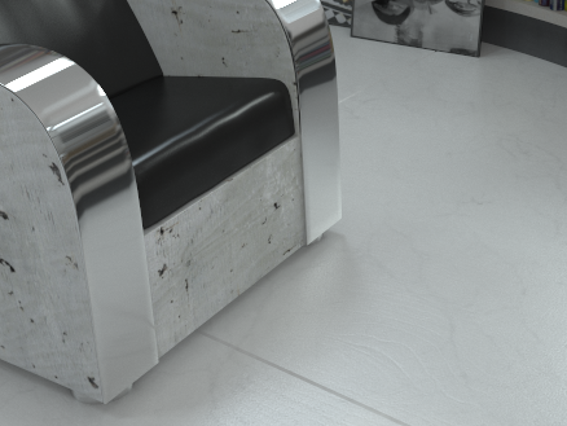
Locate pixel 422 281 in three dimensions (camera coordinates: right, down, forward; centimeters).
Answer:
(31, 15, 258)

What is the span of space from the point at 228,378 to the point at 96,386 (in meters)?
0.26

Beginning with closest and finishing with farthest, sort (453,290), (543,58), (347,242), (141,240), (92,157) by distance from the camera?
(92,157) < (141,240) < (453,290) < (347,242) < (543,58)

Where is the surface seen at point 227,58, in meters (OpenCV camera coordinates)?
(-0.12, -0.35, 2.58)

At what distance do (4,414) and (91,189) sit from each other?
51cm

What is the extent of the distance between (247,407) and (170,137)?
21.2 inches

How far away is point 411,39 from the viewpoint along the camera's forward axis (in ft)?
12.7

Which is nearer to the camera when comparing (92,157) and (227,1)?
(92,157)

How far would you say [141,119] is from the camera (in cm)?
241

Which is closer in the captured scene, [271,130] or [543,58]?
[271,130]

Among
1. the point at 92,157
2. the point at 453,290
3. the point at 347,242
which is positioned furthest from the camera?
the point at 347,242

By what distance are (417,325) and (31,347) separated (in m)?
0.78

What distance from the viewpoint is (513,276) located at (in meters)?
2.57

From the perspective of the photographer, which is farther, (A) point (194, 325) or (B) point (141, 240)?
(A) point (194, 325)

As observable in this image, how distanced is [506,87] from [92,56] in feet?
4.80

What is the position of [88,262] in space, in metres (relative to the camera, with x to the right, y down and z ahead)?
(-0.34, 0.08, 2.07)

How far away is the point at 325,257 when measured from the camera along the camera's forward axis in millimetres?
2695

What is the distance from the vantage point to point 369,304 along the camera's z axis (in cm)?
251

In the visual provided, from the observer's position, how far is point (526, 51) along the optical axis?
3.77 metres

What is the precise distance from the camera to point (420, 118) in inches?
132

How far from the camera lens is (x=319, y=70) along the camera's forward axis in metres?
2.54

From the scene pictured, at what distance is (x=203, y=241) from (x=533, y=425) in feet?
2.44

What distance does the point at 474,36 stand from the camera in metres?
3.75
